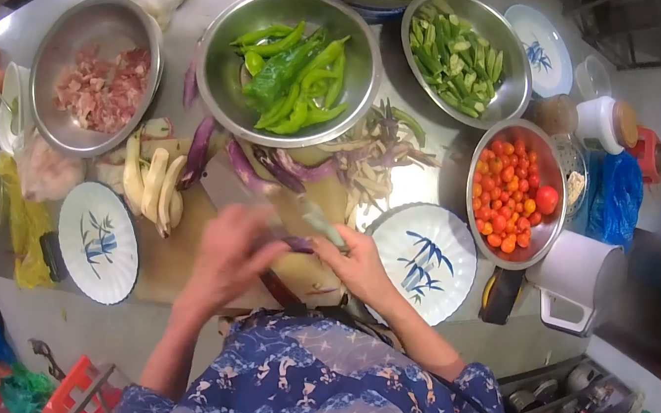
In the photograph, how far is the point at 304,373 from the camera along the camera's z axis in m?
0.250

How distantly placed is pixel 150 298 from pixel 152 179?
0.238 meters

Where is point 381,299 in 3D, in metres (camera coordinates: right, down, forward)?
(0.065, 0.116, 0.368)

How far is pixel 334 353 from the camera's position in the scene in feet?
0.913

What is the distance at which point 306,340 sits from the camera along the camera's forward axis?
28.8cm

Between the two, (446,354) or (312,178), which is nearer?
(446,354)

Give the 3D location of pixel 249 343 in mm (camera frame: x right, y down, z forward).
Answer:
(-86, 146, 294)

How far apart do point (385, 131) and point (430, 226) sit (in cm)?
18.8

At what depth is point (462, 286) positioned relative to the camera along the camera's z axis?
55.0 cm

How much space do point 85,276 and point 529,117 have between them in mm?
937

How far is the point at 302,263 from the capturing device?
0.523 m

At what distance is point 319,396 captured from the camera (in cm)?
22.8

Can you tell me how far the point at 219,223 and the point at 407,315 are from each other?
0.270 m

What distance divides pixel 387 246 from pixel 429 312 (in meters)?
0.166

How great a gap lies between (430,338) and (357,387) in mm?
183

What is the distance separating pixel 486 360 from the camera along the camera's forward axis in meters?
1.493

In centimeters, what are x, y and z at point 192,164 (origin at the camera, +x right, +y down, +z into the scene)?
(-21.8, -7.2, 44.7)

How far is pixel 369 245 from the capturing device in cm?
37.8

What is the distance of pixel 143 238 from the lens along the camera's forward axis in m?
0.472
